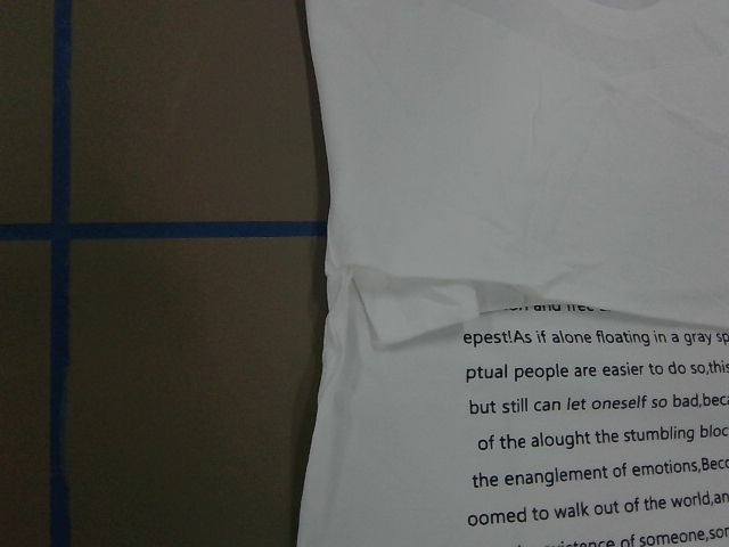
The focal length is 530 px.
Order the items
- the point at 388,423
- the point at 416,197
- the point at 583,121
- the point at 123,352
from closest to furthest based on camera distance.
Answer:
the point at 123,352, the point at 388,423, the point at 416,197, the point at 583,121

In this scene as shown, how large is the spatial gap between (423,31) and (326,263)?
0.183 metres

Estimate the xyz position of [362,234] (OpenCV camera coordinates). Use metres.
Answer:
(-0.001, -0.027, 0.339)

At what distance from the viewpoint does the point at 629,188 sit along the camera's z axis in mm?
390

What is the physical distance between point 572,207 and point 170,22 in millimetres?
297

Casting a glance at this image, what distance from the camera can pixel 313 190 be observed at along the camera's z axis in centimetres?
33.9

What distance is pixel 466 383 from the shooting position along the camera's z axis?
1.108 ft

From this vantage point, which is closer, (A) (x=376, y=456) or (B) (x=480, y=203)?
(A) (x=376, y=456)

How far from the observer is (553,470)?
0.340m

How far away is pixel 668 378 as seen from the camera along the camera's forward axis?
14.41 inches

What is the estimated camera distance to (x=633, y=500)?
1.144 ft

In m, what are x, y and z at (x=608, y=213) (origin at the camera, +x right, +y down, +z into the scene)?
(0.176, -0.045, 0.382)

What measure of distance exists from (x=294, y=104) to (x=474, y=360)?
0.667 ft

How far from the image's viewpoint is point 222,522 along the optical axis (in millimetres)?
296

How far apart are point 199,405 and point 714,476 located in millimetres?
349

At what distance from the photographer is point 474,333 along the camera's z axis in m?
0.345

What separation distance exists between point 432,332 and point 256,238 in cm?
12.5

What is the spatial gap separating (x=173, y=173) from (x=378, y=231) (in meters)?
0.131

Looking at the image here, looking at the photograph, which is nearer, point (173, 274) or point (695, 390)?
point (173, 274)

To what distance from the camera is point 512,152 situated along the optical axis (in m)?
0.374

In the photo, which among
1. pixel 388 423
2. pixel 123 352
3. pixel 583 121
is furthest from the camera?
pixel 583 121

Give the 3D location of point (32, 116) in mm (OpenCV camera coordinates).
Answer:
(-195, -94, 310)
